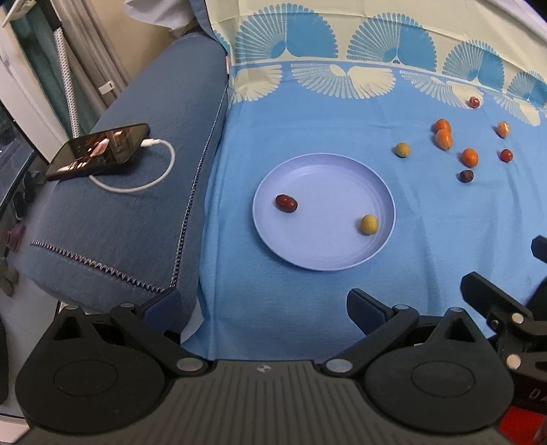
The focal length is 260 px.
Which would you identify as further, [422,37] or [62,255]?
[422,37]

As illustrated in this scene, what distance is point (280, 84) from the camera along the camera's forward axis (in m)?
0.57

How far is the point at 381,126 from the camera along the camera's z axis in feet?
1.47

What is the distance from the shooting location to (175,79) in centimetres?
38.7

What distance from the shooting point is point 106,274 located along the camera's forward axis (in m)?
0.21

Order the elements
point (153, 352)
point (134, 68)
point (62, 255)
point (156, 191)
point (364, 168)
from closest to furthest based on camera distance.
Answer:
point (153, 352), point (62, 255), point (156, 191), point (364, 168), point (134, 68)

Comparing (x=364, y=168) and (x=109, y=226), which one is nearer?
(x=109, y=226)

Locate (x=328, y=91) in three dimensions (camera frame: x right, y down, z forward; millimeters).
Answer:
(146, -324, 530)

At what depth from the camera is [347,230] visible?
33.8cm

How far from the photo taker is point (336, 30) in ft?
1.59

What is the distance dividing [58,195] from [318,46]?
0.65m

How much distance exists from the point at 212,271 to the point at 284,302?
3.98 inches

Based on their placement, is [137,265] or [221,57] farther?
[221,57]

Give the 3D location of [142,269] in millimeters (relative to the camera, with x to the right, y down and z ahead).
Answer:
(-130, 43, 243)

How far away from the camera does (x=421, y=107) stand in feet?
1.51

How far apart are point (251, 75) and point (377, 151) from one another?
39.0 centimetres

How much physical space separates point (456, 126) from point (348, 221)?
0.38 m

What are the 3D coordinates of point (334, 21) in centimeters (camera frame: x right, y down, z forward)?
(17.2, -52.3, 46.7)

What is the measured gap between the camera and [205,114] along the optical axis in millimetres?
428

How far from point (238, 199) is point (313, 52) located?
0.47m

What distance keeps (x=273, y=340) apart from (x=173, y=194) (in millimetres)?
221

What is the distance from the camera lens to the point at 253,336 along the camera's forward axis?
28.6 cm

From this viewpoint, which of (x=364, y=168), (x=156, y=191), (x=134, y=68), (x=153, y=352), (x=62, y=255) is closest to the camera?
(x=153, y=352)
